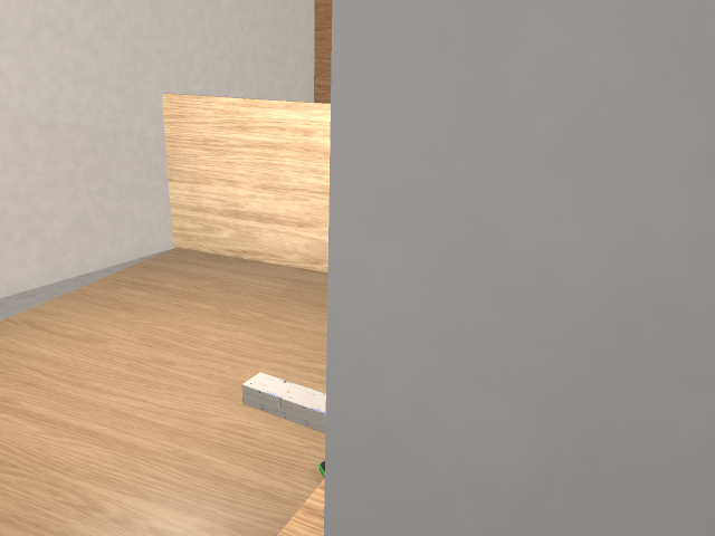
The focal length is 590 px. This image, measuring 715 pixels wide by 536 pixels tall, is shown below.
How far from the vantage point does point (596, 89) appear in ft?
0.771

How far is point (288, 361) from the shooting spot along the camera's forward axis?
1081 millimetres

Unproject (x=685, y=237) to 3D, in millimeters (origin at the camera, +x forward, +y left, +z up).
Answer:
(257, -143, 13)

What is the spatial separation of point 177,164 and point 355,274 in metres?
1.463

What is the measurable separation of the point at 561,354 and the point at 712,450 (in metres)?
0.100

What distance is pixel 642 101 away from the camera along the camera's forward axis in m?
0.237

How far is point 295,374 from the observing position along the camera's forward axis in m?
1.036

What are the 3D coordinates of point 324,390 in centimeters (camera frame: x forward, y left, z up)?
(99.0, 5.5, -20.5)

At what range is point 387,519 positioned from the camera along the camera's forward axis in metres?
0.303

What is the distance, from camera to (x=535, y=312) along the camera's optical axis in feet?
0.875

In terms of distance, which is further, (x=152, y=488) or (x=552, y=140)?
(x=152, y=488)

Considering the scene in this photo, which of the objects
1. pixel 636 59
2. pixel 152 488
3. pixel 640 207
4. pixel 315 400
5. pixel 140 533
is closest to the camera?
pixel 636 59

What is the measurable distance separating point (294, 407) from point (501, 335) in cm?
66.6

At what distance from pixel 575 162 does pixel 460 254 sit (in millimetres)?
60

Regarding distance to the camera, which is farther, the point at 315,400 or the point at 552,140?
the point at 315,400

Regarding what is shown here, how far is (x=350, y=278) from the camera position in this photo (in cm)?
25.8

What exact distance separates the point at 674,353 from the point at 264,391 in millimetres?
718

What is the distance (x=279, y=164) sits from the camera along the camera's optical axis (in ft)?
4.883

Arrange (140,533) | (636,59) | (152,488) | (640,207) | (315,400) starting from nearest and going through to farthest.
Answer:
1. (636,59)
2. (640,207)
3. (140,533)
4. (152,488)
5. (315,400)

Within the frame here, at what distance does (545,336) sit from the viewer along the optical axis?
0.271m

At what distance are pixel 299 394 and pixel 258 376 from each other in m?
0.087

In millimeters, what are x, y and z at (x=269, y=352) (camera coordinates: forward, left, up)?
(1111, 165, -159)
